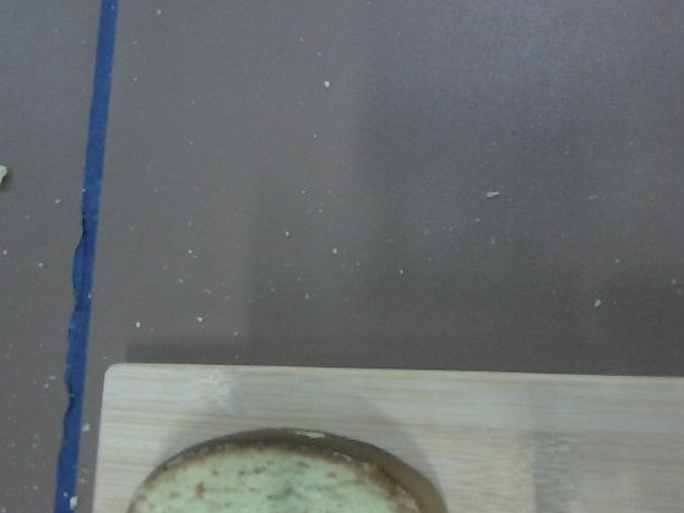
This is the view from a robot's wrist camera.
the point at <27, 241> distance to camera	26cm.
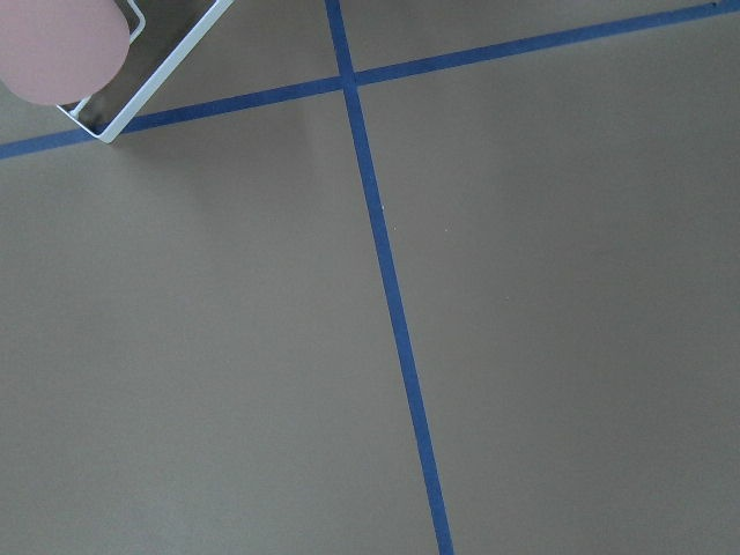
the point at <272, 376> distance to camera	37cm.
